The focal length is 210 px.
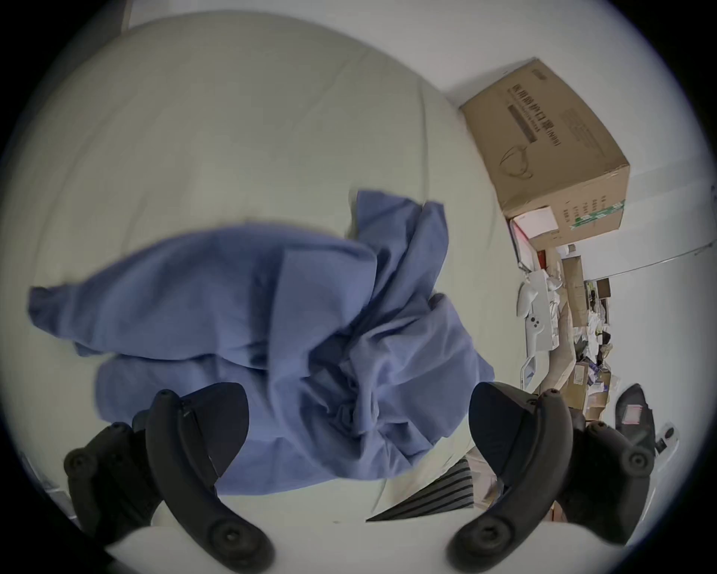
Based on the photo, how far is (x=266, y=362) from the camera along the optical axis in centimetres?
15.3

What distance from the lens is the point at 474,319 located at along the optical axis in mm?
334

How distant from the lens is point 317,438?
15.7cm

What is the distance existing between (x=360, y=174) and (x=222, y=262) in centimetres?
19.5

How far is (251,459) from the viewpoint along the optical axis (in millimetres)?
131

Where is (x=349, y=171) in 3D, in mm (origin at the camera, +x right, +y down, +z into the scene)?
(-12, -145, 238)

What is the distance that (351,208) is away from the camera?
231 millimetres

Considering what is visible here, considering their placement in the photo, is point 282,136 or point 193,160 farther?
point 282,136

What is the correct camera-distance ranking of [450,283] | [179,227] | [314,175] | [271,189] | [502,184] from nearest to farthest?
[179,227]
[271,189]
[314,175]
[450,283]
[502,184]

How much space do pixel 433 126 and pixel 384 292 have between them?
0.477 m

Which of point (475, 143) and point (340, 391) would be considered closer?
point (340, 391)

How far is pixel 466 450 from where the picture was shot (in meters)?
0.284

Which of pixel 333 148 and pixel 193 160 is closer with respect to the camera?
pixel 193 160

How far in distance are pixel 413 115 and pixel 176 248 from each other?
51.3cm

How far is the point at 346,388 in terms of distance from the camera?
0.577ft

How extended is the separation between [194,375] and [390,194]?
27.8cm

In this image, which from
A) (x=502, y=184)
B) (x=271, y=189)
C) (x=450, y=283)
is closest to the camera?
(x=271, y=189)

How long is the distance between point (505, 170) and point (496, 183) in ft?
0.190

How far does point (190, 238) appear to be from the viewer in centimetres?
13.7

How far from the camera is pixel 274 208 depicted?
0.184 m

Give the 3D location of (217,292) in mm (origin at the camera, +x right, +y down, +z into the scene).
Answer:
(-111, 3, 144)

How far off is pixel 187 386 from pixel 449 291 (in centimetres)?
33.7

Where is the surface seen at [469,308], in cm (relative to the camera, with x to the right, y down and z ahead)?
(18.9, 3.4, 33.0)
